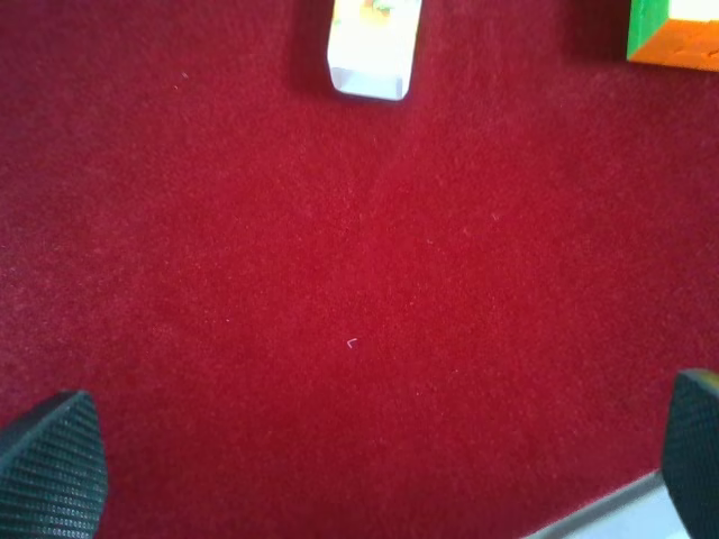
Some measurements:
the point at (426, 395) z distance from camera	34.7 cm
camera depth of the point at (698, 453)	10.9 cm
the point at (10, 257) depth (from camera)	35.7 cm
